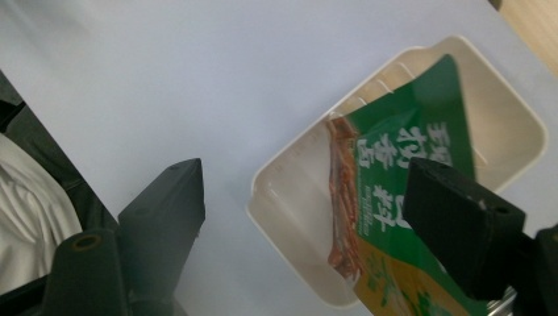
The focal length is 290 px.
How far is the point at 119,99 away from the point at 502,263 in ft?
1.268

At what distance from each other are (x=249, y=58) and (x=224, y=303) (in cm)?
29.3

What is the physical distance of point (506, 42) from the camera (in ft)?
1.050

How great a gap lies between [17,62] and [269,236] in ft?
1.270

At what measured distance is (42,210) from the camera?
0.428 meters

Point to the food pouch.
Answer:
(400, 163)

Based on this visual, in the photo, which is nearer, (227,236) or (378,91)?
(378,91)

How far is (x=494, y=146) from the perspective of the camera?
272 millimetres

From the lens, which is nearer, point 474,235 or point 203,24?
point 474,235

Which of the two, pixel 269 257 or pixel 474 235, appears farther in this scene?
pixel 269 257

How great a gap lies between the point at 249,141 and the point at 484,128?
0.244 metres

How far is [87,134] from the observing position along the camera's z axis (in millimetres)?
352

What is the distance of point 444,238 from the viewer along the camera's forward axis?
0.081m

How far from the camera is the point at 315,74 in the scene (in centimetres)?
33.2

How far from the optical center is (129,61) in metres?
0.346

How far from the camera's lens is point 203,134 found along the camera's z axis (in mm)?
340

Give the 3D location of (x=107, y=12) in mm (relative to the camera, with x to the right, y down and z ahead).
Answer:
(-210, -180, 348)

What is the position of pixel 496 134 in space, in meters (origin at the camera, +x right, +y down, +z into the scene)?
(0.209, -0.023, 0.270)
